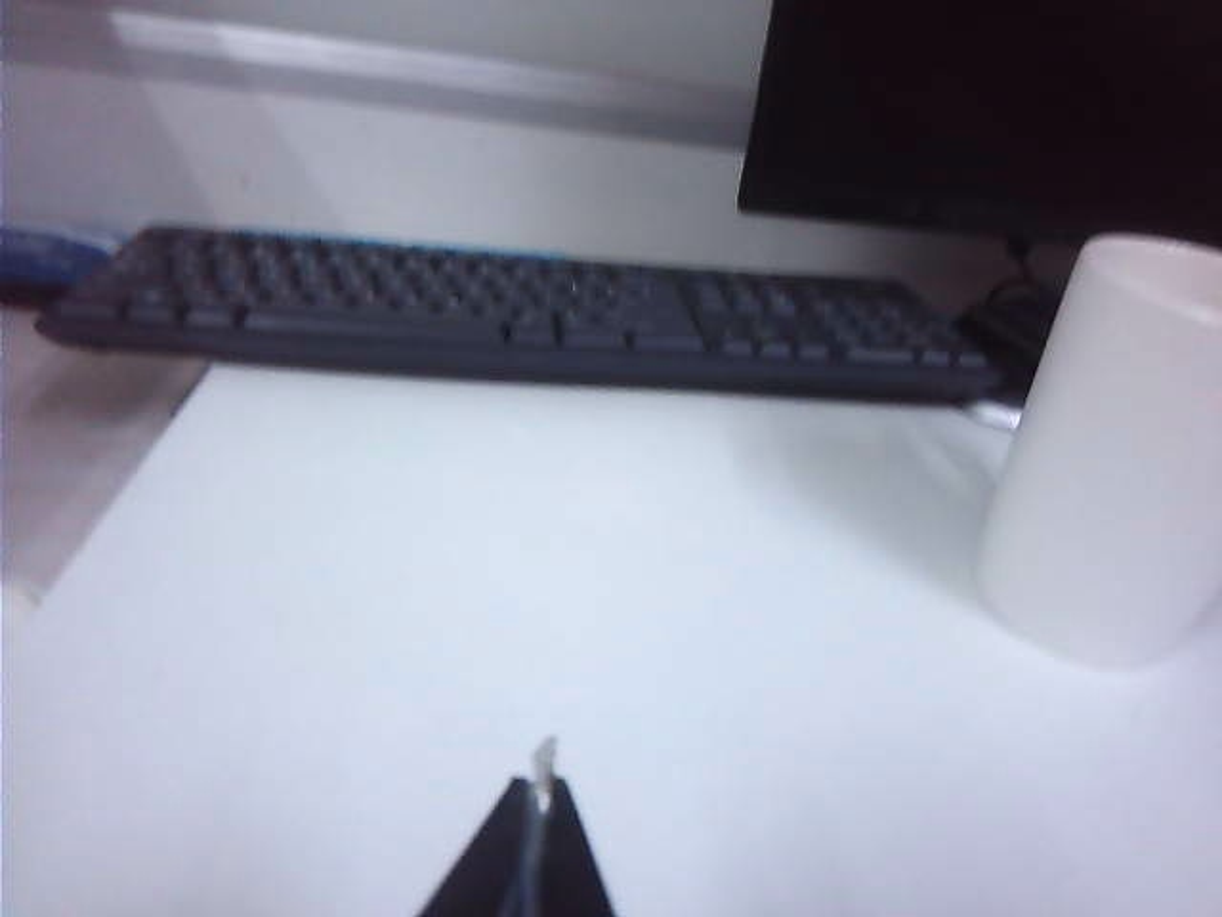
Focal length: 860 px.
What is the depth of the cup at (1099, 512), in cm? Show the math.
Actual size ≈ 14.0 cm
Edge pixels: (1099, 237), (1099, 665)
Size in the image = 665 - 237 = 428 px
Distance = focal length × actual size / size in the image = 860 × 14.0 / 428 = 28.1 cm
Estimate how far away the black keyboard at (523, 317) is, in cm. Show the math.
Actual size ≈ 41.1 cm
Edge pixels: (80, 283), (980, 352)
Size in the image = √((980 - 80)² + (352 - 283)²) = 903 px
Distance = focal length × actual size / size in the image = 860 × 41.1 / 903 = 39.1 cm
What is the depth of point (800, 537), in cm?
32.4
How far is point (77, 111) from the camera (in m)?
0.527
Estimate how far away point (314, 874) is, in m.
0.183
